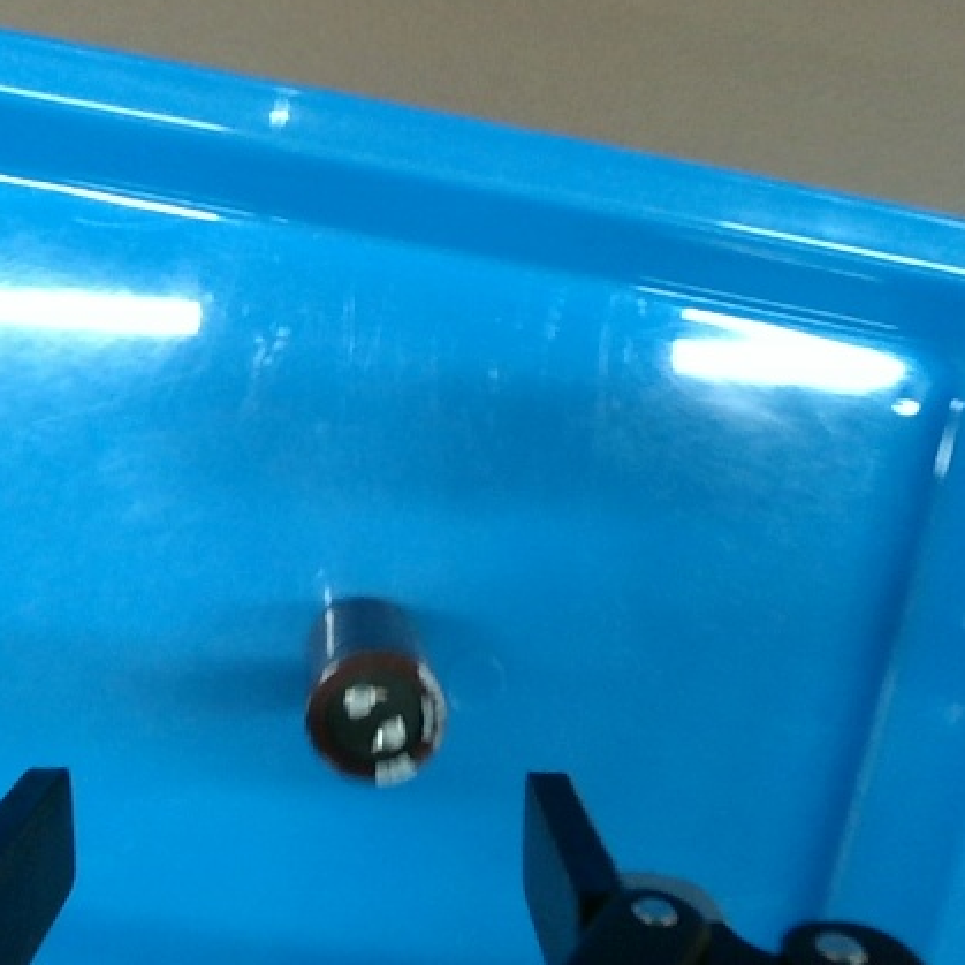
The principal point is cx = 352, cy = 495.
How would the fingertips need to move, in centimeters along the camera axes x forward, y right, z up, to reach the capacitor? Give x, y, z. [2.4, 1.5, 1.6]
